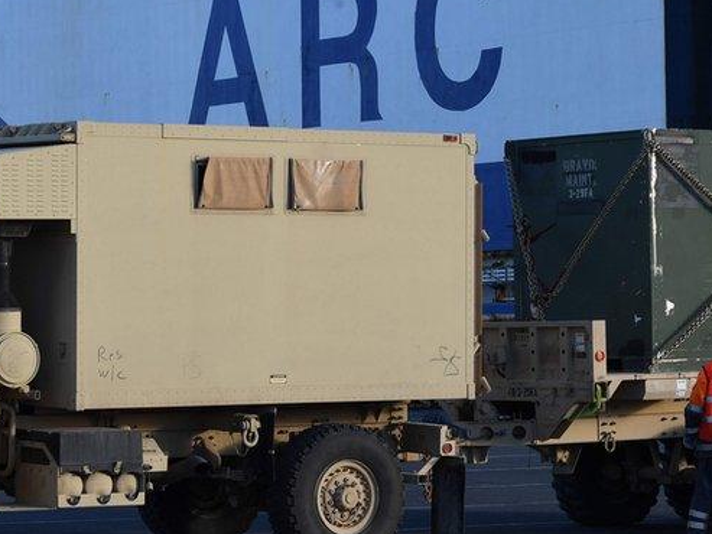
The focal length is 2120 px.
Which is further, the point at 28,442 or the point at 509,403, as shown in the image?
the point at 509,403

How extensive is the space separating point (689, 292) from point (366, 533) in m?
3.89

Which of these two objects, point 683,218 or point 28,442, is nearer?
point 28,442

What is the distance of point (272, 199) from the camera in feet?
47.6

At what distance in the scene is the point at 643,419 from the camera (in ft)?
54.5

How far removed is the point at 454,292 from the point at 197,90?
5107 centimetres

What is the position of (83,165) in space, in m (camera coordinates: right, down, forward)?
(-1.76, -0.66, 13.64)

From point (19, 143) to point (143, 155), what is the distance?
2.72ft

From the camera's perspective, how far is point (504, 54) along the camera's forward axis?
5538 centimetres

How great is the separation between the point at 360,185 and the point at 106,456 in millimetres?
2647

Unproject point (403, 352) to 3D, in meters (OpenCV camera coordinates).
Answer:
(0.34, 0.61, 15.08)

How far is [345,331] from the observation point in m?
14.8

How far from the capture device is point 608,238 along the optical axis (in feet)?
56.3

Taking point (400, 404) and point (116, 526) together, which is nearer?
point (400, 404)

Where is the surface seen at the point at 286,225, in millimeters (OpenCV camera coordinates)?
(-479, -284, 14600)

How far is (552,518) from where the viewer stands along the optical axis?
1848 centimetres

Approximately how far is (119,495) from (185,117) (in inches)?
2049

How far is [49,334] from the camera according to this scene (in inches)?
544

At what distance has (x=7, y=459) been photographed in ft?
46.1

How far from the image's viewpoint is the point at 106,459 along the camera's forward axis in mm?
13925

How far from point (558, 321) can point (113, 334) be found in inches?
176
